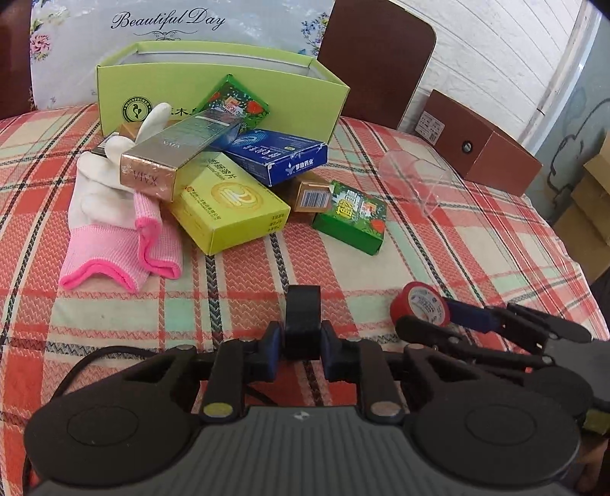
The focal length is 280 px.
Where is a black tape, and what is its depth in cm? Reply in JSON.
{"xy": [302, 321], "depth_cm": 14.2}
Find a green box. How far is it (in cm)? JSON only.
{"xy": [213, 82], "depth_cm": 23.5}
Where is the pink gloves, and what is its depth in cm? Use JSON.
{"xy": [114, 229], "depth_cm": 16.3}
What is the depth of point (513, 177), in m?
0.462
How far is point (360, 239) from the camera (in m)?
0.236
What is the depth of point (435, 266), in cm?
26.1
